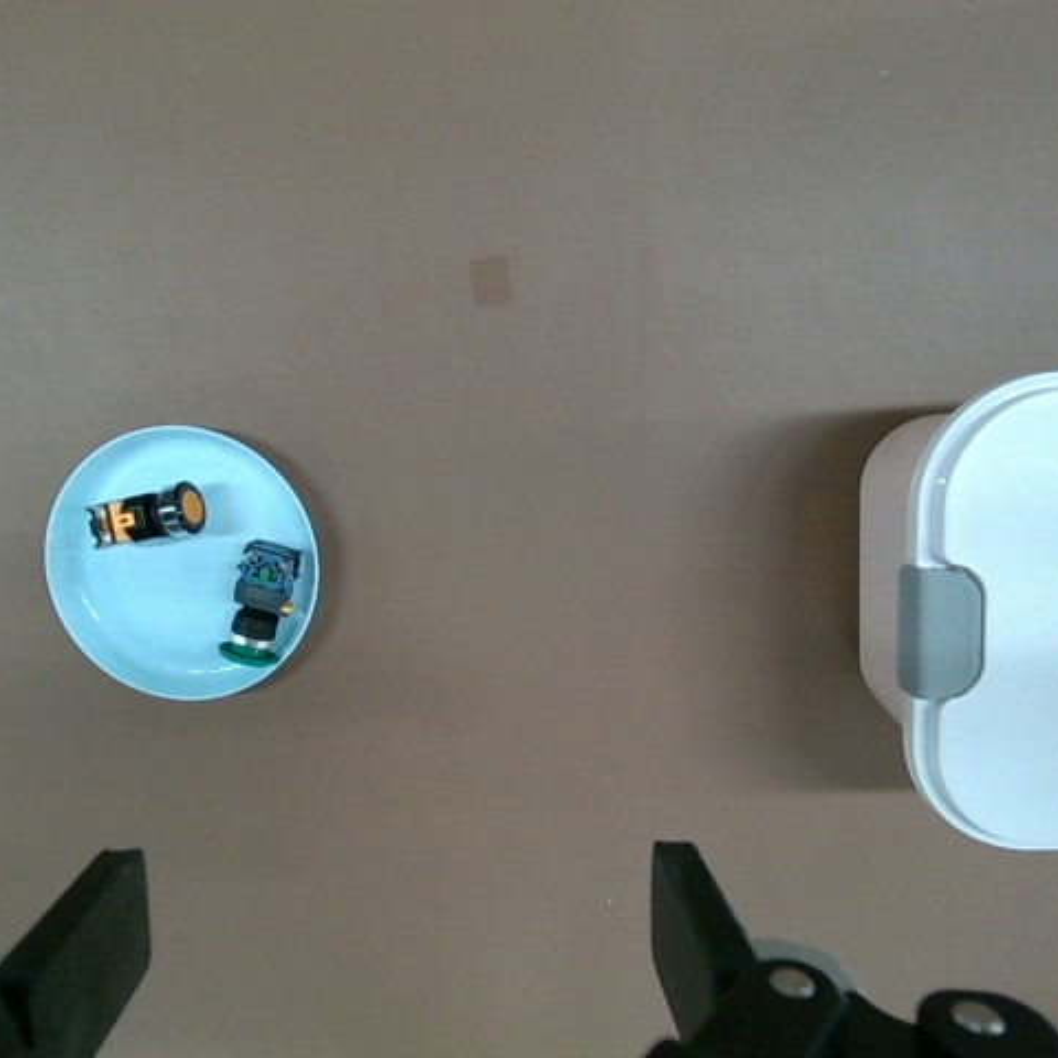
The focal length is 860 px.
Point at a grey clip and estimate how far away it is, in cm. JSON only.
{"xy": [942, 631], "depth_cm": 40.0}
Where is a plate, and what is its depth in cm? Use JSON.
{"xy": [98, 631], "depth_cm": 58.1}
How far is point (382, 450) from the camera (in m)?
0.56
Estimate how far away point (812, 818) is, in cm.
57.6
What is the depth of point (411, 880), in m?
0.60
